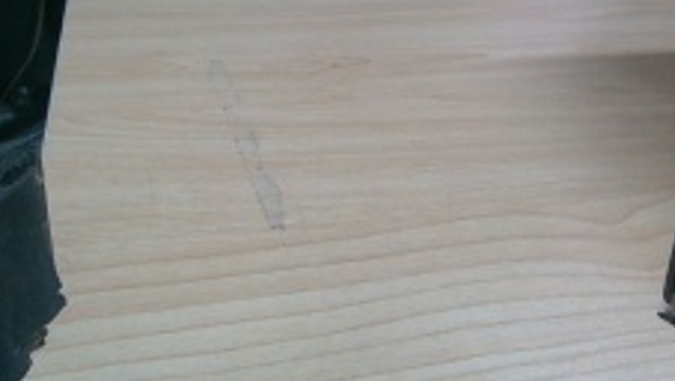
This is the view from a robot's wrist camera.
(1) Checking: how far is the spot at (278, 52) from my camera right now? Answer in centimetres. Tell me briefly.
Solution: Relative to the camera, the spot at (278, 52) sits at a depth of 38.8 centimetres.
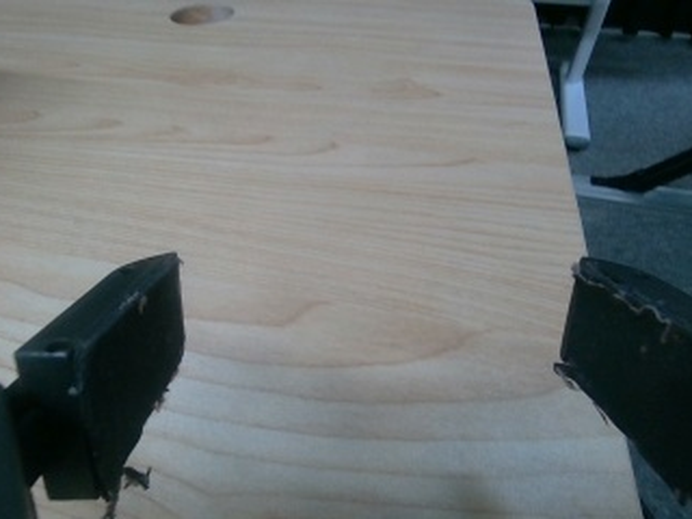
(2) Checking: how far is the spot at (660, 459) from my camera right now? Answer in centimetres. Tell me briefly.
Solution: Relative to the camera, the spot at (660, 459) sits at a depth of 7.3 centimetres.
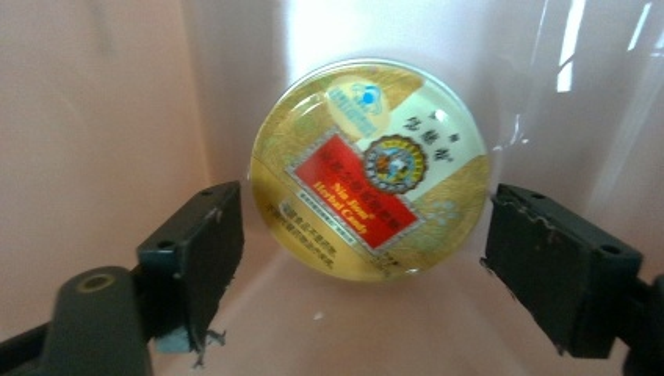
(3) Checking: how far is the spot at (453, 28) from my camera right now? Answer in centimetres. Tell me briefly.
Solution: Relative to the camera, the spot at (453, 28) sits at a depth of 10.4 centimetres.
